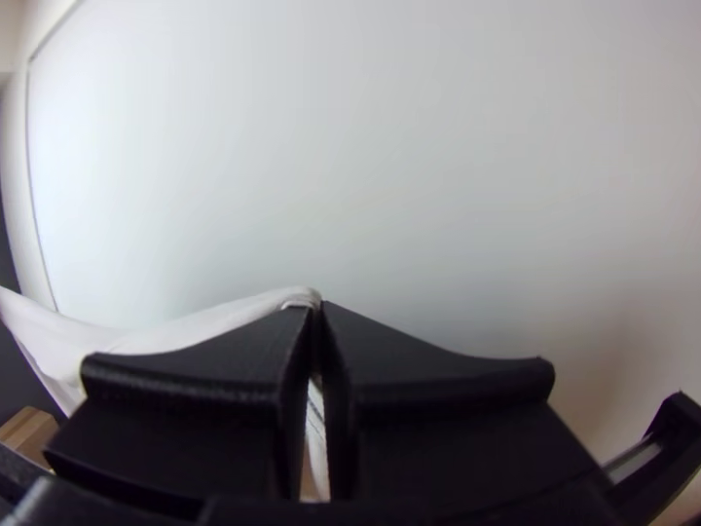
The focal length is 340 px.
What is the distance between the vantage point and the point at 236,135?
0.436 meters

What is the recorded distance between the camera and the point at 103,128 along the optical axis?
1.715 feet

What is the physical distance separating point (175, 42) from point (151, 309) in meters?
0.526

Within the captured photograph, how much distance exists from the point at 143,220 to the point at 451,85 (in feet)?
1.854

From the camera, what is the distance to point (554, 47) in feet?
0.916

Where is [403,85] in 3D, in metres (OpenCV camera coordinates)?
(0.067, -0.207, 0.353)

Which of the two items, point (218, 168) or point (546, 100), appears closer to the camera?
point (546, 100)

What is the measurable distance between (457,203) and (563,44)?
248 millimetres

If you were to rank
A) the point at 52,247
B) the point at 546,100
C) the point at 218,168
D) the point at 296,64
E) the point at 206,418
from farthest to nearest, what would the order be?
the point at 52,247, the point at 218,168, the point at 296,64, the point at 546,100, the point at 206,418

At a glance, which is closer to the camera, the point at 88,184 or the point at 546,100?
the point at 546,100

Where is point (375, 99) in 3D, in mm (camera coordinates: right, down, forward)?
(33, -194, 368)

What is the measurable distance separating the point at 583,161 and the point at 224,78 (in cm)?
50.5

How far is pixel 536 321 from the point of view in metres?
0.398

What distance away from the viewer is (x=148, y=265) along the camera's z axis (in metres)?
0.570

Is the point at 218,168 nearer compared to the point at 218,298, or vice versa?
the point at 218,168

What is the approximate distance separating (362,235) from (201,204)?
264 millimetres

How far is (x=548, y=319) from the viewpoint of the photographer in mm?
393

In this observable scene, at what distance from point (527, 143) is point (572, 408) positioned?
411 mm

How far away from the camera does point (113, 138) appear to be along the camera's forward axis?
0.519 meters

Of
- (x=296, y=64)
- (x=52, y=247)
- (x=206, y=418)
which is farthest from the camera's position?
(x=52, y=247)

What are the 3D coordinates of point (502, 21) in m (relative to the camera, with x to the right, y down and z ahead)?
(0.191, -0.274, 0.289)

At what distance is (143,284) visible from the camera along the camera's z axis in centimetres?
59.1

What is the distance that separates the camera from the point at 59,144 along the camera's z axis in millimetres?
597
